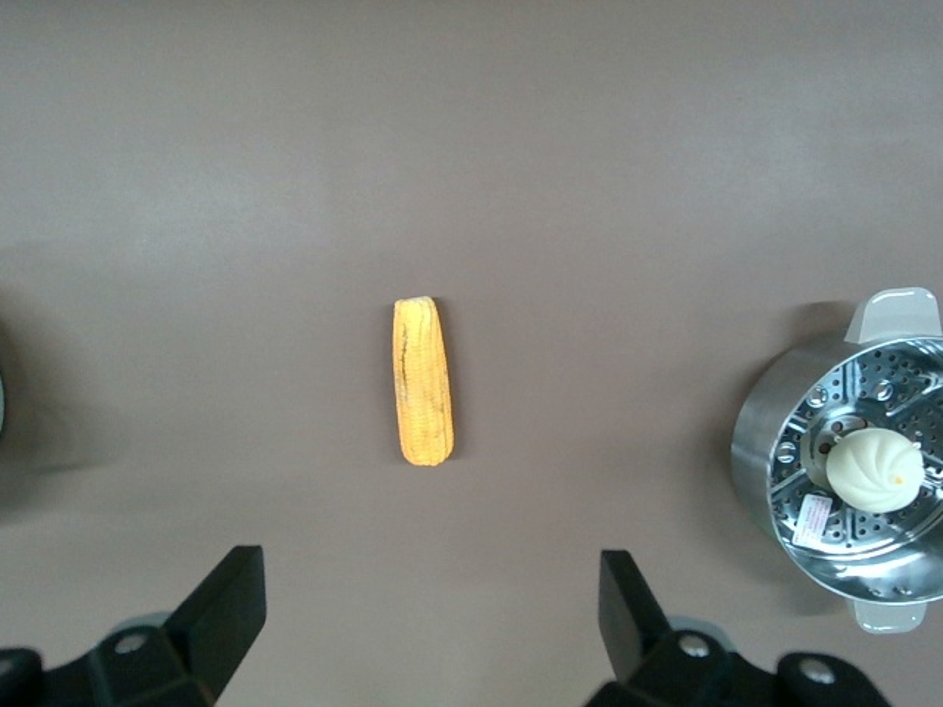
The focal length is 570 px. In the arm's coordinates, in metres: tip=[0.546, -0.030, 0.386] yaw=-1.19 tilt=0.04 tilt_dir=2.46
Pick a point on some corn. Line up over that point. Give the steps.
Corn: at (420, 371)
Spot straight below the gripper: (473, 363)
Error right in the picture: about -0.045 m
Error up in the picture: about 0.000 m
Picture right, in the arm's axes = (cos(yaw), sin(yaw)) = (cos(-1.19), sin(-1.19)) = (0.372, -0.928)
Picture up, in the arm's axes = (-sin(yaw), cos(yaw)) = (0.928, 0.372)
Move = error right * picture right + error up * picture up = -0.045 * (0.372, -0.928) + 0.000 * (0.928, 0.372) = (-0.017, 0.042) m
Target = tip + move = (0.546, -0.030) + (-0.017, 0.042) = (0.529, 0.012) m
Length of the move = sqrt((-0.017)^2 + 0.042^2) = 0.045 m
Lined up before the move (within 0.02 m)? 0.045 >= 0.02, so no
